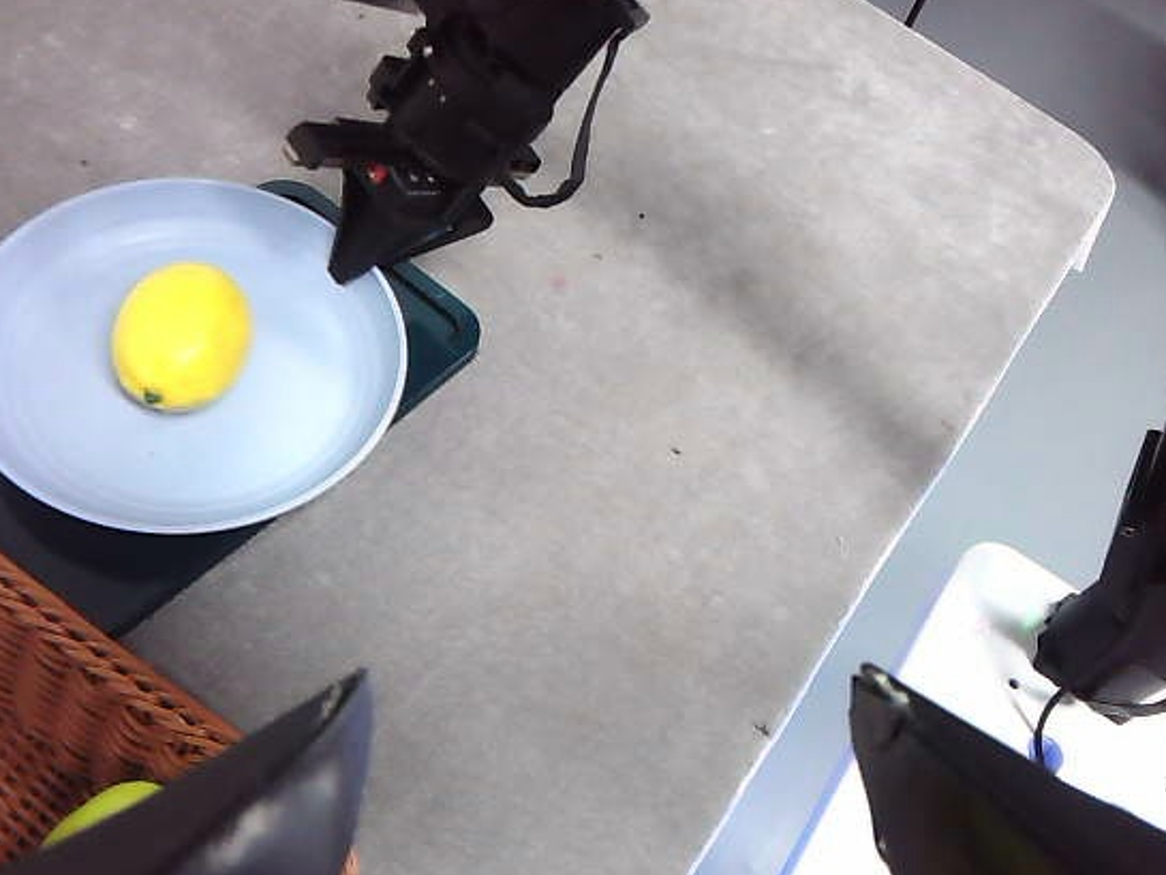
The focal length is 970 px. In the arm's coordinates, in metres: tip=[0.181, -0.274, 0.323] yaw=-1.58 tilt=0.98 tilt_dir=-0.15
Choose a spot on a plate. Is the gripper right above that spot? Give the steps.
Plate: at (43, 439)
Spot straight below the gripper: below the picture
Offset right in the picture ≈ -0.209 m
Offset up in the picture ≈ 0.234 m
Picture right, in the arm's axes = (cos(yaw), sin(yaw)) = (cos(-1.58), sin(-1.58)) = (-0.009, -1.000)
Picture up, in the arm's axes = (-sin(yaw), cos(yaw)) = (1.000, -0.009)
Move = offset right × picture right + offset up × picture up = -0.209 × (-0.009, -1.000) + 0.234 × (1.000, -0.009) = (0.236, 0.207) m
Target = tip + move = (0.181, -0.274) + (0.236, 0.207) = (0.417, -0.067) m
Length of the move = √(0.236² + 0.207²) = 0.314 m
Lined up (within 0.02 m)? 0.314 ≥ 0.02, so no
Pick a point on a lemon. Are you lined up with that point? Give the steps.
Lemon: at (182, 334)
Spot straight below the gripper: below the picture
Offset right in the picture ≈ -0.154 m
Offset up in the picture ≈ 0.277 m
Picture right, in the arm's axes = (cos(yaw), sin(yaw)) = (cos(-1.58), sin(-1.58)) = (-0.009, -1.000)
Picture up, in the arm's axes = (-sin(yaw), cos(yaw)) = (1.000, -0.009)
Move = offset right × picture right + offset up × picture up = -0.154 × (-0.009, -1.000) + 0.277 × (1.000, -0.009) = (0.278, 0.152) m
Target = tip + move = (0.181, -0.274) + (0.278, 0.152) = (0.459, -0.122) m
Length of the move = √(0.278² + 0.152²) = 0.317 m
Lined up (within 0.02 m)? 0.317 ≥ 0.02, so no
